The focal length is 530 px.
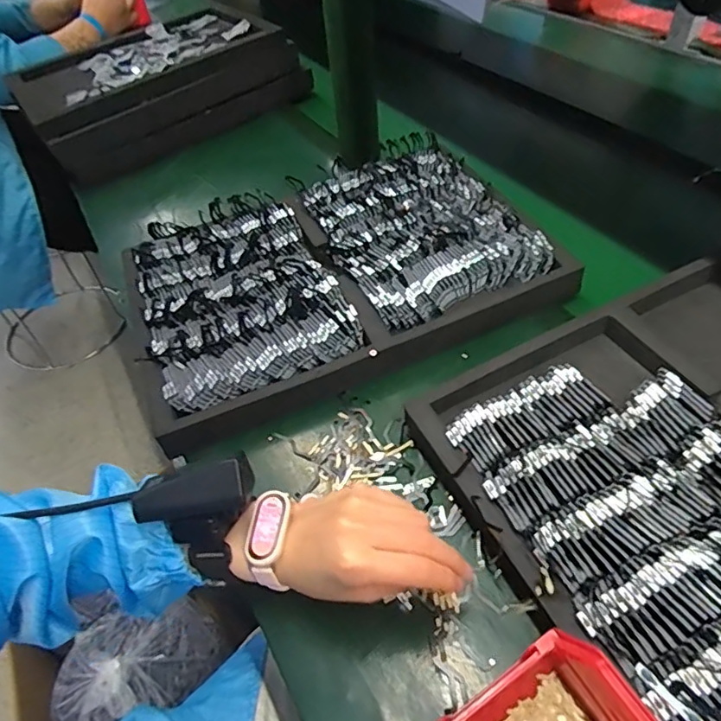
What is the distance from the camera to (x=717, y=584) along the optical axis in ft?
1.040

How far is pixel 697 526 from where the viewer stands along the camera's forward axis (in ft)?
1.122

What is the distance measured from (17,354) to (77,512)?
62.09 inches

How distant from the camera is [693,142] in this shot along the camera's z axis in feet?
3.315

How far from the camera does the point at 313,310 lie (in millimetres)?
523

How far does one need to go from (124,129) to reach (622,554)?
0.851 meters

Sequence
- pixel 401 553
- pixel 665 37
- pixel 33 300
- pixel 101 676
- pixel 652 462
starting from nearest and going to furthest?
pixel 401 553
pixel 652 462
pixel 101 676
pixel 665 37
pixel 33 300

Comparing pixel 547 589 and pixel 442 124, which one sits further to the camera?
pixel 442 124

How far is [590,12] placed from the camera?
1108 millimetres

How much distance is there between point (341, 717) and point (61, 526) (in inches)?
8.36

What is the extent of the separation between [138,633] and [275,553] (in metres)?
0.718

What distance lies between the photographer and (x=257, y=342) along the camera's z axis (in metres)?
0.507

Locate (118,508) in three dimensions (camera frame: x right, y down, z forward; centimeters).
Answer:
(-15.4, 9.4, 33.5)

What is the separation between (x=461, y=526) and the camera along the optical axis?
0.401 metres

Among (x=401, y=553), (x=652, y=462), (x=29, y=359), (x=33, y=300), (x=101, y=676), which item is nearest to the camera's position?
(x=401, y=553)

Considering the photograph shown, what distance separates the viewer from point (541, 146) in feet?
4.269

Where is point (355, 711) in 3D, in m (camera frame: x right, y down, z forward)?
(-0.003, 0.221, 0.333)

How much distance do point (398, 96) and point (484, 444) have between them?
4.050 ft

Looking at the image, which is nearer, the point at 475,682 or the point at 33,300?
the point at 475,682

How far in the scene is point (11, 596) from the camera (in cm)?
32.1

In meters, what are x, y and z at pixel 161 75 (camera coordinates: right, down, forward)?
(-0.310, -0.443, 0.819)

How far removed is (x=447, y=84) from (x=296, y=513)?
1286 millimetres

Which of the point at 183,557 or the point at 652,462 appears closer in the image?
the point at 183,557
